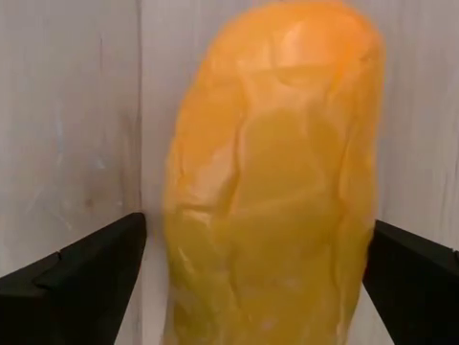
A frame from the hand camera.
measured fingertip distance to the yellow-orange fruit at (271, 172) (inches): 1.5
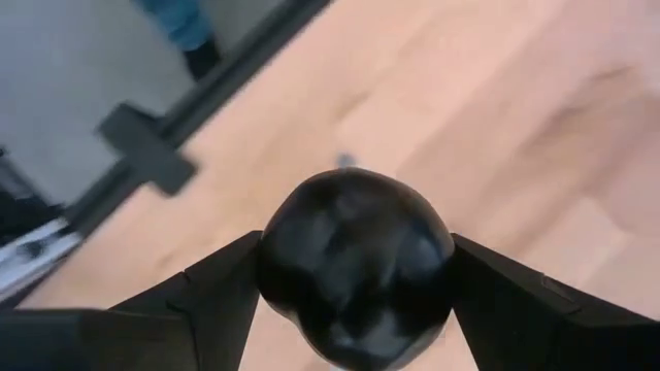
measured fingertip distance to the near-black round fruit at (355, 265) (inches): 1.2
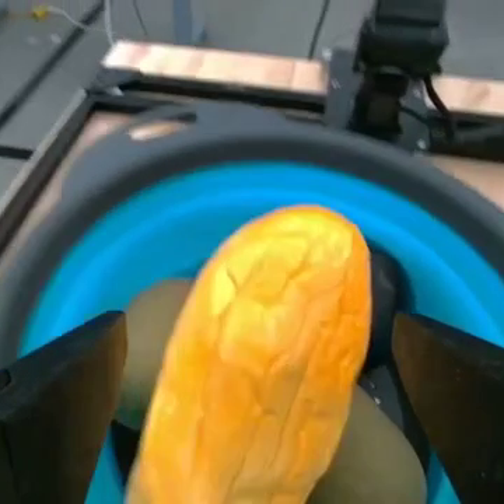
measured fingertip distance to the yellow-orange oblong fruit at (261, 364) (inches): 0.4
